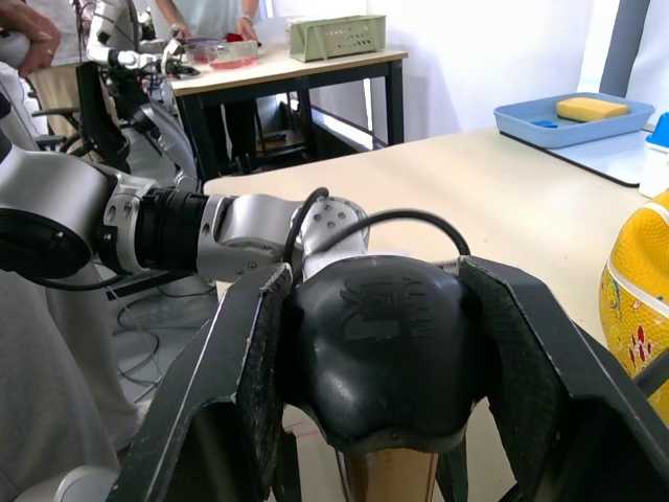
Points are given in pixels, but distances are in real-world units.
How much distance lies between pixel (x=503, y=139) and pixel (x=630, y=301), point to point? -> 57.2 cm.
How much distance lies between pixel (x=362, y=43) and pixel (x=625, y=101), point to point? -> 88.9 cm.
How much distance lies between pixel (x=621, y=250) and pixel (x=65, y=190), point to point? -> 34.0 cm.
